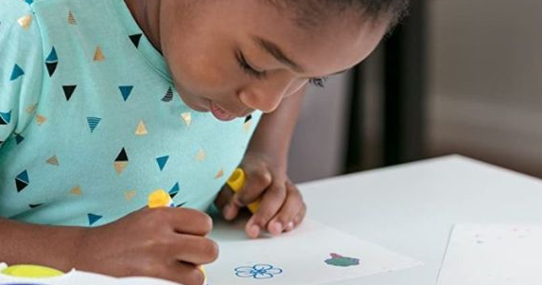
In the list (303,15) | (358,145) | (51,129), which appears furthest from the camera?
(358,145)

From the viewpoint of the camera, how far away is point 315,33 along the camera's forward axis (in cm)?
74

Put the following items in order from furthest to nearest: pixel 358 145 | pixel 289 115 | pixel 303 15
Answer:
pixel 358 145
pixel 289 115
pixel 303 15

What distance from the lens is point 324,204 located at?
1.00 meters

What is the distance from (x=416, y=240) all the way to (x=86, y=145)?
0.24 metres

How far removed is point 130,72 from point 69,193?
100 millimetres

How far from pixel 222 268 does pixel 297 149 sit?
0.87 metres

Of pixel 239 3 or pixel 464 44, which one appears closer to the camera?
pixel 239 3

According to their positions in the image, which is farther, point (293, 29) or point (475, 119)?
point (475, 119)

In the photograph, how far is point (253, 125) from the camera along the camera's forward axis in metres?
1.01

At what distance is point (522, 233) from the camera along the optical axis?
0.91 meters

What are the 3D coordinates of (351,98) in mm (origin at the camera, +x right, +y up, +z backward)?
(157, 85, -2573)

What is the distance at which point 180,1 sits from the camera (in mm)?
815

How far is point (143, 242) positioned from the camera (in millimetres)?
757

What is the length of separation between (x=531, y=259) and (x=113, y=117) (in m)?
0.29

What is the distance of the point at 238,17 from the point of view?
756 millimetres

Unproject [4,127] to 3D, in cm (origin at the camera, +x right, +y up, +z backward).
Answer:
(-17, 1, -84)

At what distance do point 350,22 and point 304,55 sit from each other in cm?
3

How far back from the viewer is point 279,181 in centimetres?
98

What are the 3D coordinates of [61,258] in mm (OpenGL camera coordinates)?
(-125, -69, -782)

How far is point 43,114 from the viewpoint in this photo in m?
0.86

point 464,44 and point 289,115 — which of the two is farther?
point 464,44

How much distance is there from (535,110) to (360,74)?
1.46ft
